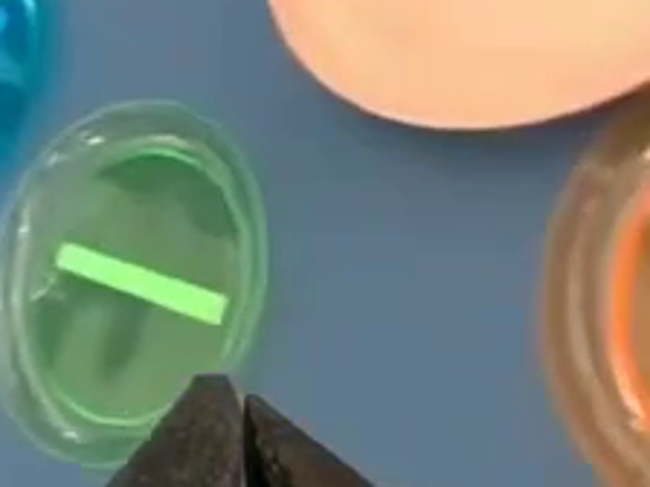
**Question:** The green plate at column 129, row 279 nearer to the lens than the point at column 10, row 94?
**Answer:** Yep

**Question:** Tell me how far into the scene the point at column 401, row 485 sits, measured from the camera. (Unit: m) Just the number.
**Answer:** 0.319

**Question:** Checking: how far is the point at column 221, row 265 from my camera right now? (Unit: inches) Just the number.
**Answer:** 14.7

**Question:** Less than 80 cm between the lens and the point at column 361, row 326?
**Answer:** Yep

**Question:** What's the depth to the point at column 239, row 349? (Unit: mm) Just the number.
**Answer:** 360

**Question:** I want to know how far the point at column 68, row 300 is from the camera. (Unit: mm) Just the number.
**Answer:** 415

